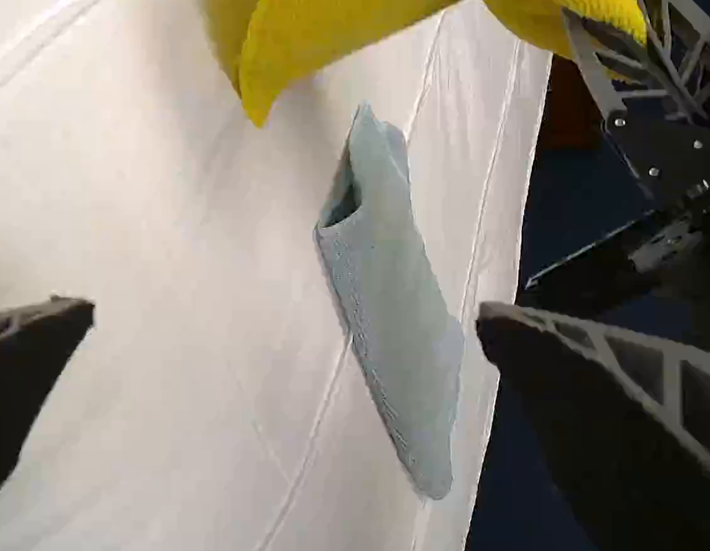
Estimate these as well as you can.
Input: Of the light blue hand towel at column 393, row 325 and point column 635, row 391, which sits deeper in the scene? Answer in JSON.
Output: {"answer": "light blue hand towel at column 393, row 325"}
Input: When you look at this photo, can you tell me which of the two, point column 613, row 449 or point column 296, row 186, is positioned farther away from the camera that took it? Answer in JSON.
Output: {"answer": "point column 296, row 186"}
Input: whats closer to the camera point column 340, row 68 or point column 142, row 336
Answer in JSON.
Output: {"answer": "point column 142, row 336"}
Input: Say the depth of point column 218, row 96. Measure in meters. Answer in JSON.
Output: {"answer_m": 0.245}
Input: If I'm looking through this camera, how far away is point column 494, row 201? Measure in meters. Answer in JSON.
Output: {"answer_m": 0.759}
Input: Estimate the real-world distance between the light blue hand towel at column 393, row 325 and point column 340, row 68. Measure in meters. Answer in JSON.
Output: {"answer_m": 0.172}
